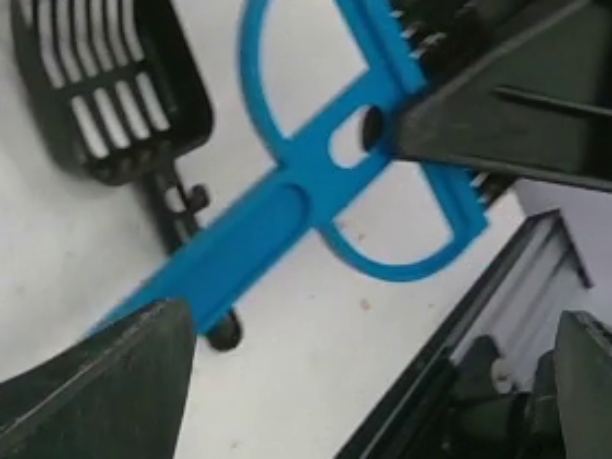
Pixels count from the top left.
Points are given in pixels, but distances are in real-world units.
Question: Distance of the point at [519, 130] relative to the point at [492, 77]? No need to be exact.
Answer: 2 cm

Question: I want the one farther from the camera, the point at [492, 77] or the point at [38, 132].
Answer: the point at [38, 132]

Question: Work out whether the point at [440, 182] or the point at [217, 337] is the more distant one.
Answer: the point at [217, 337]

Question: Work out how far the point at [519, 130] is from the camera's viewpoint. No need to be exact.
Answer: 25 cm

Question: Range to the point at [344, 5]? No need to be exact.
Answer: 22 cm

